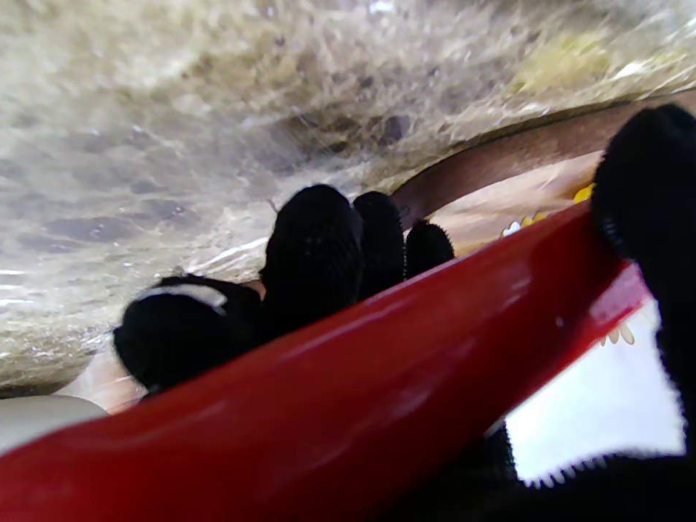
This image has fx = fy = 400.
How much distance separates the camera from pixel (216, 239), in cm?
Somewhere near 14 cm.
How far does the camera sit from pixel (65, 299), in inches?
About 6 in.
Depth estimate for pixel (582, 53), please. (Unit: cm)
Roughly 10 cm from the viewpoint.
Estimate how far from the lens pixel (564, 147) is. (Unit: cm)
13 cm or so.
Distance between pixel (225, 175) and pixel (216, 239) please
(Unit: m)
Approximately 0.04 m.
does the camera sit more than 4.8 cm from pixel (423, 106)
yes
